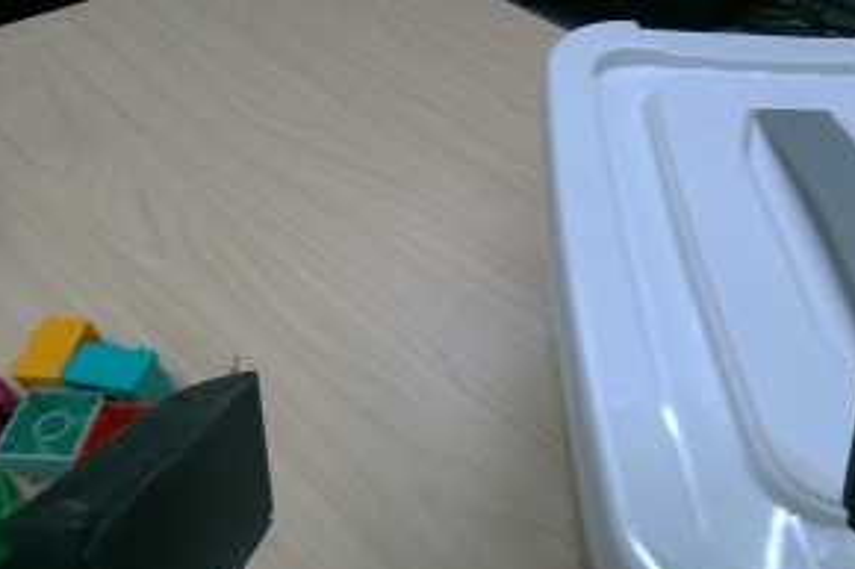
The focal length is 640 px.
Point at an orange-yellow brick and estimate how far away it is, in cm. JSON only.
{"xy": [66, 331], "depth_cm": 26.9}
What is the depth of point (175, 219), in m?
0.358
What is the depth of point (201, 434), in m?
0.072
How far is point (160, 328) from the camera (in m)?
0.311
